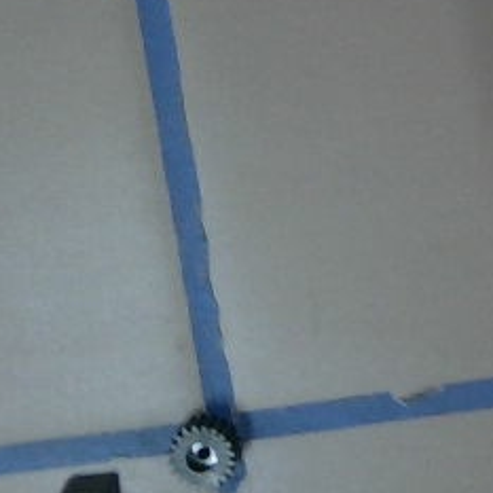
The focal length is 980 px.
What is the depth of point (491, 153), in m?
0.301
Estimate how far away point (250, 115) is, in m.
0.304
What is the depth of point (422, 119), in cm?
30.1
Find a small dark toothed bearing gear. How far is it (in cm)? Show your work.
Pixel: (204, 453)
Opposite edges: (172, 442), (240, 457)
Apparent span = √((240 − 172)² + (457 − 442)²) = 70 px
Physical span ≈ 2.3 cm
Distance from the camera = focal length × physical span ÷ apparent span = 980 × 2.3 ÷ 70 = 32.2 cm
